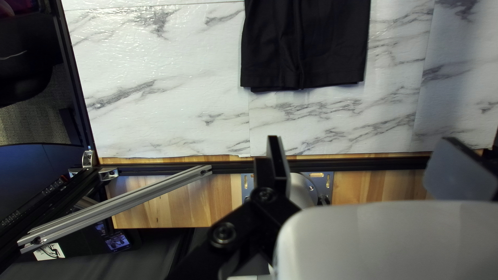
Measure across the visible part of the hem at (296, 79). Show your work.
True size ≈ 21.2 cm
Endpoints: (240, 81), (363, 78)
Apparent size = √((363 − 240)² + (81 − 78)²) = 123 px
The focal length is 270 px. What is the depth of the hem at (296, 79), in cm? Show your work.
Distance from the camera = focal length × true size ÷ apparent size = 270 × 21.2 ÷ 123 = 46.5 cm
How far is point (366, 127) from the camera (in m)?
0.514
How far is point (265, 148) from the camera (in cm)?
53.5
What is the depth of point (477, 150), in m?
0.527
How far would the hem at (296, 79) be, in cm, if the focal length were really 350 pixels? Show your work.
Distance from the camera = focal length × true size ÷ apparent size = 350 × 21.2 ÷ 123 = 60.3 cm
